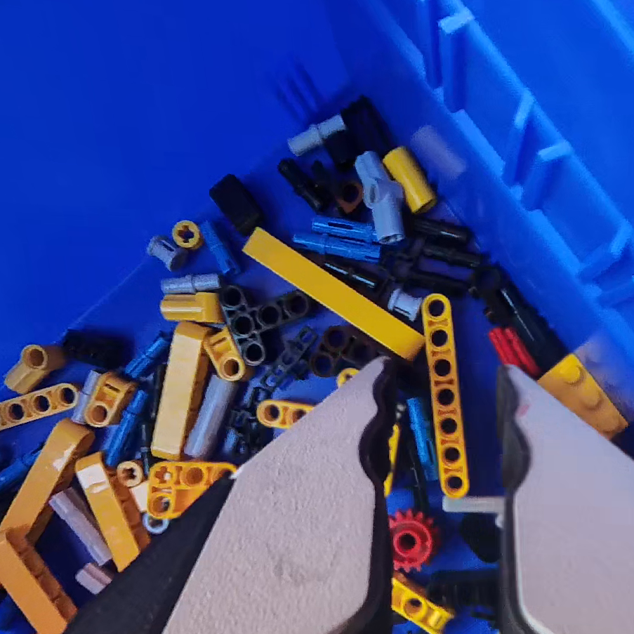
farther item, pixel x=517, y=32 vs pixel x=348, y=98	pixel x=348, y=98
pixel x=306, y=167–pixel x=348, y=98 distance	0.9 inches
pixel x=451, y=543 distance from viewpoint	5.9 inches
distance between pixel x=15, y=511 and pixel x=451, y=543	4.9 inches
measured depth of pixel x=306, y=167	6.8 inches
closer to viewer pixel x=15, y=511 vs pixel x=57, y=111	pixel x=57, y=111
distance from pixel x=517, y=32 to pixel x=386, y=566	2.9 inches
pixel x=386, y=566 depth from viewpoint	2.9 inches
